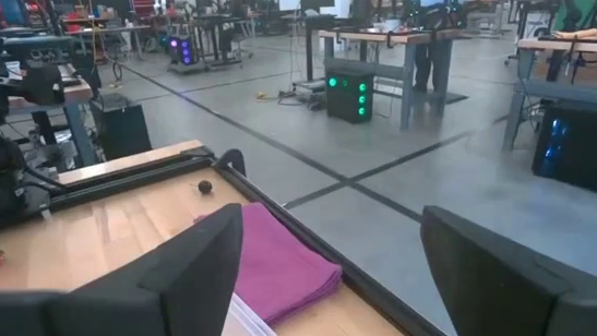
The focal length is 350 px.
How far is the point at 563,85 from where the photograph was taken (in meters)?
2.41

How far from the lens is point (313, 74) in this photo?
476.7 cm

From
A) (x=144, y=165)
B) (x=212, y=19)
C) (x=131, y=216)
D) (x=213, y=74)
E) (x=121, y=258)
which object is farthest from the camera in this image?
(x=213, y=74)

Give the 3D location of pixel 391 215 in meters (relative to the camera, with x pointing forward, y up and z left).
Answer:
(2.092, -0.281, -0.550)

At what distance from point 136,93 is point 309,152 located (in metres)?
3.06

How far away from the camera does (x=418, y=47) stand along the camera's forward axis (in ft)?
11.72

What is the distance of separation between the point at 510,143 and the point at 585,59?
782mm

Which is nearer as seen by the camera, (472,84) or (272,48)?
(472,84)

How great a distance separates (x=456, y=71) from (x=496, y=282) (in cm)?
573.8

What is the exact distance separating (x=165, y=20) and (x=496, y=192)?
194.74 inches

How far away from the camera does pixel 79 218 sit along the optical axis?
61.4 cm

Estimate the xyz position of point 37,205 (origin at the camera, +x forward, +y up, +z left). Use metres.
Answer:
(0.619, -0.066, 0.458)

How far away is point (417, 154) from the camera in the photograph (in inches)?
112.25

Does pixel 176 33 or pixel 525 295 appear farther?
pixel 176 33

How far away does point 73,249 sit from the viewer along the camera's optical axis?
538mm

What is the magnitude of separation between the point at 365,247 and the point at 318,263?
1467 millimetres

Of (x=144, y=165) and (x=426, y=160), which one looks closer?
(x=144, y=165)

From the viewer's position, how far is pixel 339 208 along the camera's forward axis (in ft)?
7.15

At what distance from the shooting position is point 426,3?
3241 millimetres

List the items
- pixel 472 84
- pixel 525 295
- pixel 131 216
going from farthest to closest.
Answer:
pixel 472 84
pixel 131 216
pixel 525 295

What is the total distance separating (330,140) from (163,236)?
8.903 feet

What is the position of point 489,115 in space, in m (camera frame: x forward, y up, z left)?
(3.599, 0.544, -1.964)

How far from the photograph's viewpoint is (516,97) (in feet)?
9.12
